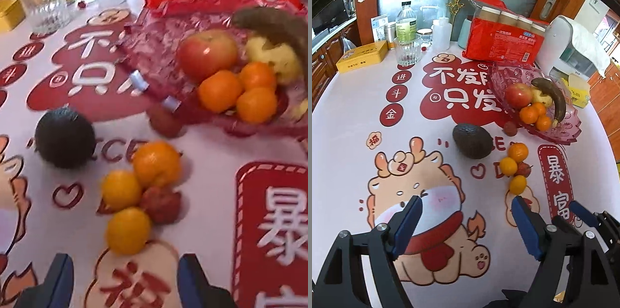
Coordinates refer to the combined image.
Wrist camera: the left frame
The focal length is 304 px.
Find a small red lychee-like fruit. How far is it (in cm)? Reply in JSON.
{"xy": [162, 204], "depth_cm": 22.5}
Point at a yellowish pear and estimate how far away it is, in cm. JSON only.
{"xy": [272, 54], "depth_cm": 27.4}
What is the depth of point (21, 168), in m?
0.306
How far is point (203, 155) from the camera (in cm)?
27.7
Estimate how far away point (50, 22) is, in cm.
48.3
